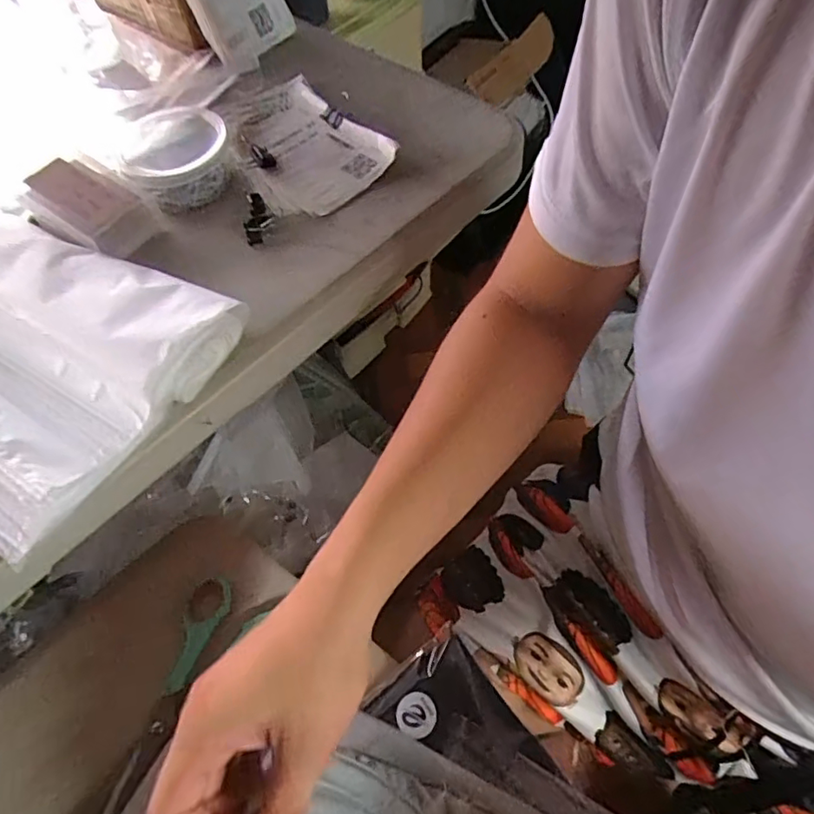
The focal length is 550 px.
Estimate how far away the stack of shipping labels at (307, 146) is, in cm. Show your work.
Edge pixels: (223, 96), (361, 193)
Real span: about 15.5 cm
Span in pixels = sqrt((361 - 223)^2 + (193 - 96)^2) = 169 px
Depth = focal length * real span / span in pixels = 550 * 15.5 / 169 = 50.4 cm
